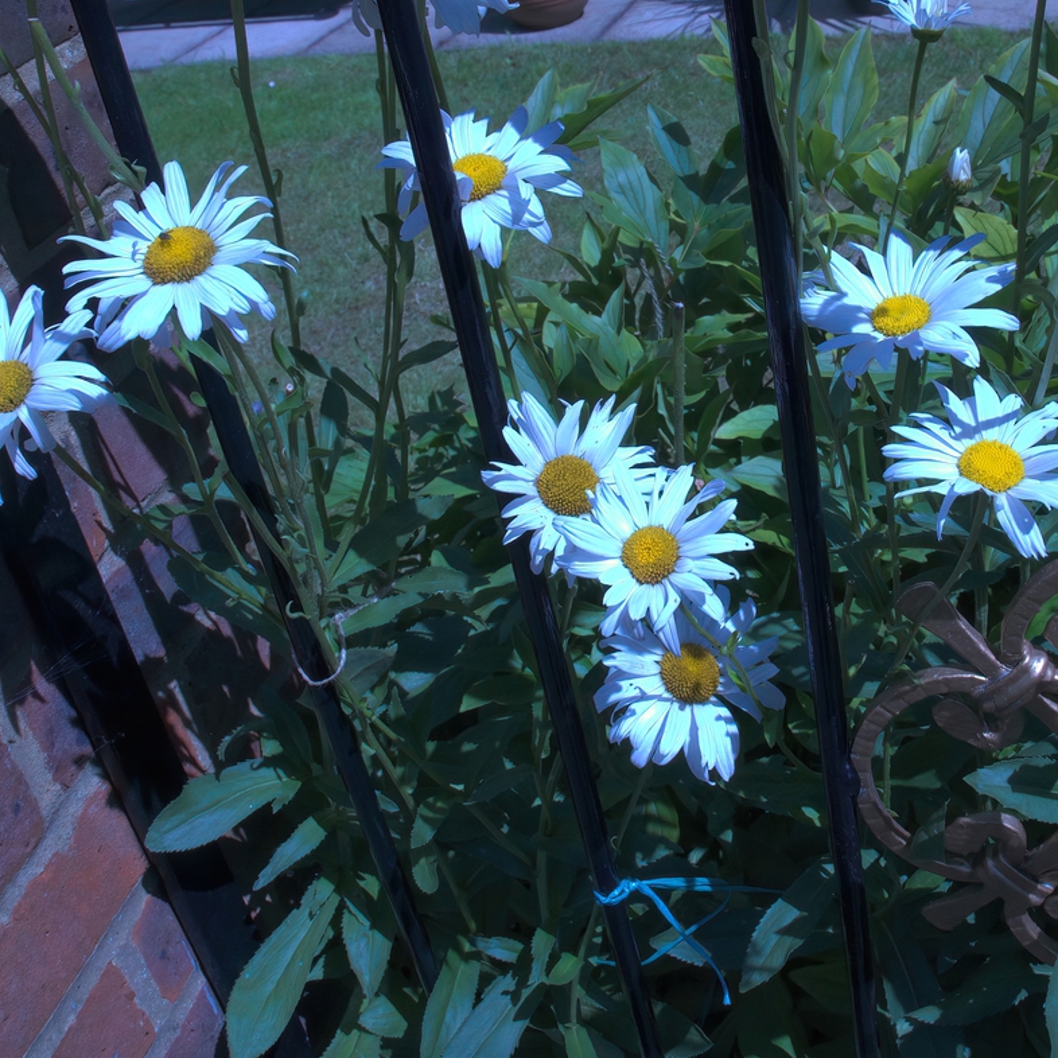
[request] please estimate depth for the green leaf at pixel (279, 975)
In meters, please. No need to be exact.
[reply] The camera is 0.72m from the green leaf at pixel (279, 975).
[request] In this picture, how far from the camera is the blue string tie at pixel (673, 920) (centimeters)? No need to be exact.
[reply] The blue string tie at pixel (673, 920) sits about 66cm away.
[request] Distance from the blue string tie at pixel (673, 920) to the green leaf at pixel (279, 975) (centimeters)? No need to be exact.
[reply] Around 19cm, point to point.
